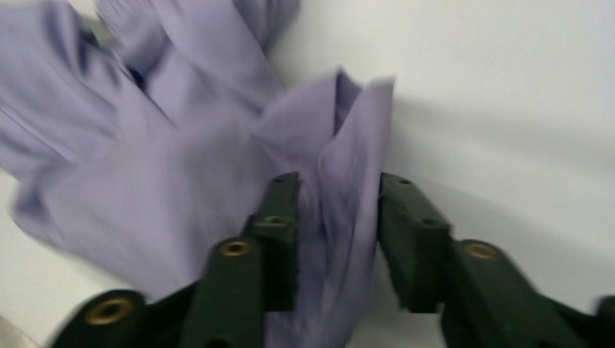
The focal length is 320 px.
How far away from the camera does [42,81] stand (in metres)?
0.190

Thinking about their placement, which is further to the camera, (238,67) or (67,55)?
(67,55)

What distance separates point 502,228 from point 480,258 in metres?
0.076

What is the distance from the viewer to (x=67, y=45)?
0.192 meters

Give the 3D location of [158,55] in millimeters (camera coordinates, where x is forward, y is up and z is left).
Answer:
(185, 70, 87)

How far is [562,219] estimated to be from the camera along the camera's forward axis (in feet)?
0.400

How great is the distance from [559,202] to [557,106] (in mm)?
43

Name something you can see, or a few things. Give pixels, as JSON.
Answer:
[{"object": "shirt", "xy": [144, 174]}]

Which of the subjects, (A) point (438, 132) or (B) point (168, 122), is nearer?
(A) point (438, 132)

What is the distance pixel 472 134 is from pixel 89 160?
201 millimetres

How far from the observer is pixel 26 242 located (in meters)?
0.188

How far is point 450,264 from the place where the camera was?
6.7 centimetres

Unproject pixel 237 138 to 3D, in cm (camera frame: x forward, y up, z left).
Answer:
(14.5, 1.6, 3.2)

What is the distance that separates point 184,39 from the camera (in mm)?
171

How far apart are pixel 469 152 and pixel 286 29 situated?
12.6cm

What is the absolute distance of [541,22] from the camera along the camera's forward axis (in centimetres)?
15.1

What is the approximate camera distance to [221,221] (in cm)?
12.9

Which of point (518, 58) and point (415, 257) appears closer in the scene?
point (415, 257)
